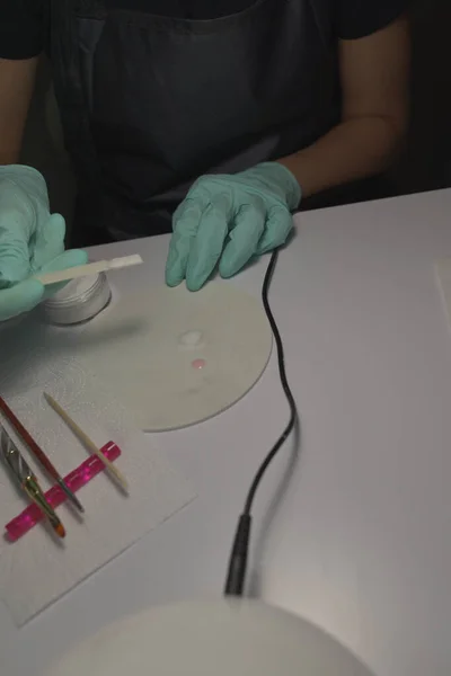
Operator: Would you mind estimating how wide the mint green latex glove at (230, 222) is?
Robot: 8.6 centimeters.
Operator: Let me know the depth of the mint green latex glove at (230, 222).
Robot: 85.9 centimeters.
